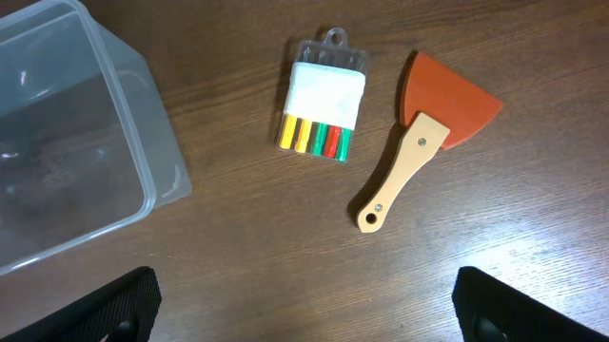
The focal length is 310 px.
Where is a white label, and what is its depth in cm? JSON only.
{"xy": [326, 86], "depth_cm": 29.6}
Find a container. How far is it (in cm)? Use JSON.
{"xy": [93, 169], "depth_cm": 34.4}
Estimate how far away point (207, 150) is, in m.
0.333
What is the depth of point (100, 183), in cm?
34.3
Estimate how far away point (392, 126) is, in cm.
31.7
